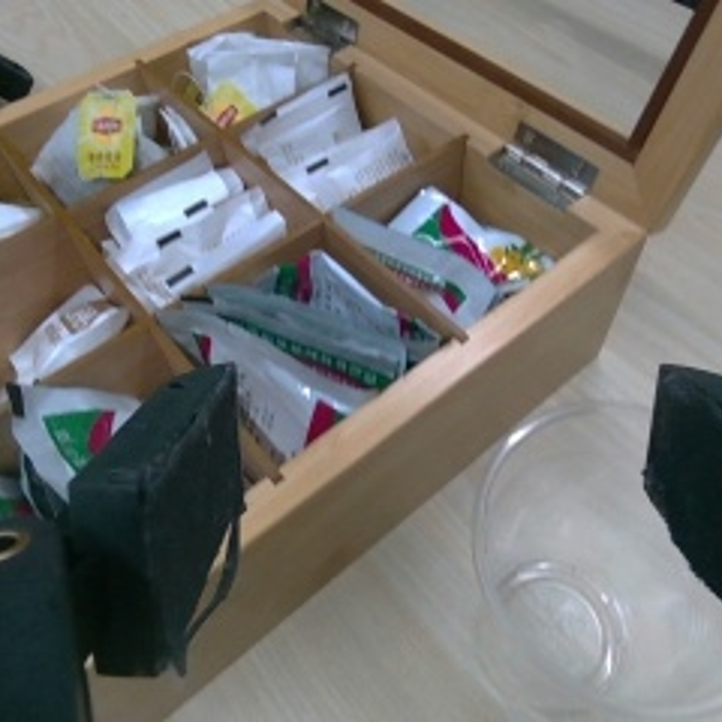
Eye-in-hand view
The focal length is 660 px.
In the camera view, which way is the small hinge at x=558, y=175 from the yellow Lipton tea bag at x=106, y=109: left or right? right
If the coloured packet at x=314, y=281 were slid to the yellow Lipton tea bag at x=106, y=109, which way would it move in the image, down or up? up
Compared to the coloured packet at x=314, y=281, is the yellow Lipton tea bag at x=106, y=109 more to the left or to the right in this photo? left
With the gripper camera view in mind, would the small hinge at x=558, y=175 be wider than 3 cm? No.
